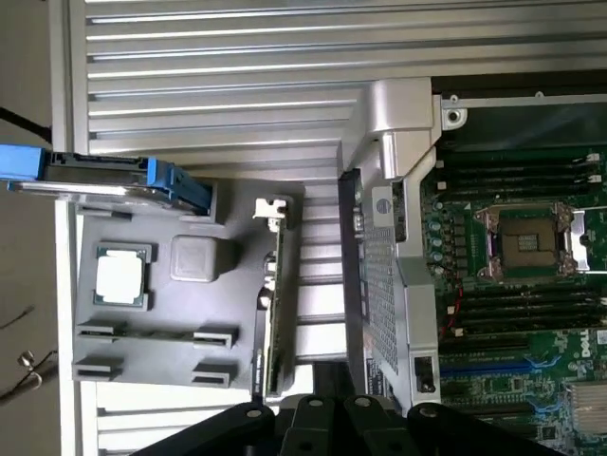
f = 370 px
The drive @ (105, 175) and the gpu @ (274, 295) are 0.144 m apart.
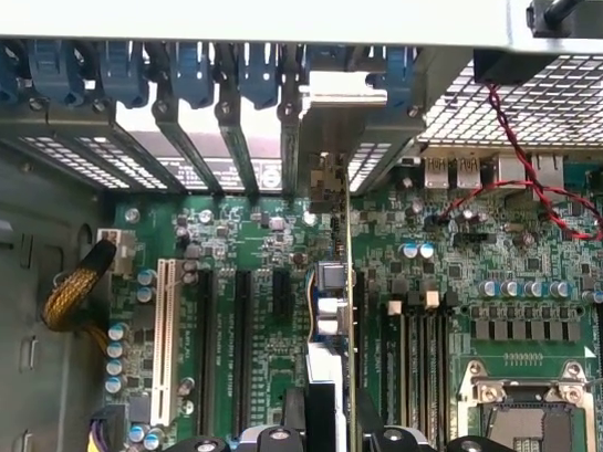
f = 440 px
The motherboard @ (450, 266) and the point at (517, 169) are 0.062 m apart.
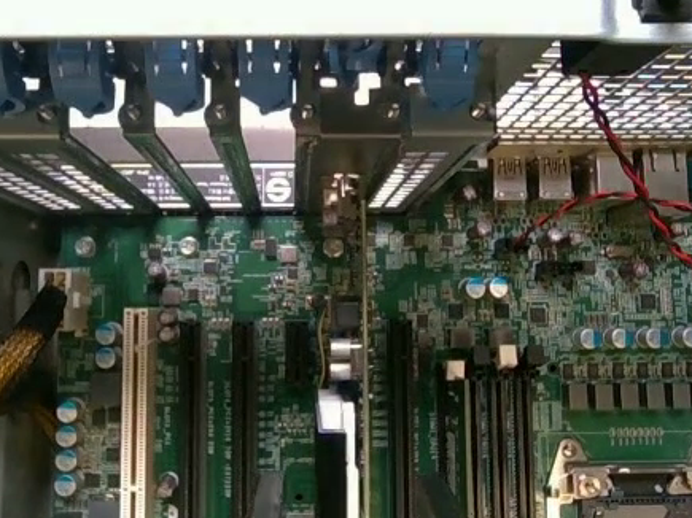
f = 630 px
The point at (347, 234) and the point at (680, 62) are 0.122 m apart.
